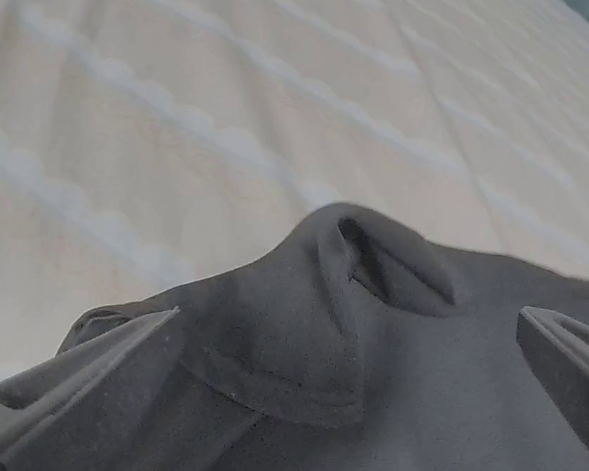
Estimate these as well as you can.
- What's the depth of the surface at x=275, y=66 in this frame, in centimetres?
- ~22.3cm.
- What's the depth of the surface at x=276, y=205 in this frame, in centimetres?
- ~18.6cm.
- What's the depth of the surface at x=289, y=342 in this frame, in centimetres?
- ~15.1cm.
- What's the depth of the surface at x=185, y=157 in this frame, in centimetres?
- ~18.0cm.
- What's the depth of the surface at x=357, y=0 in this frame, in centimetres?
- ~29.3cm.
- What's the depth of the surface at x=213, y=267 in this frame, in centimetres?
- ~16.5cm.
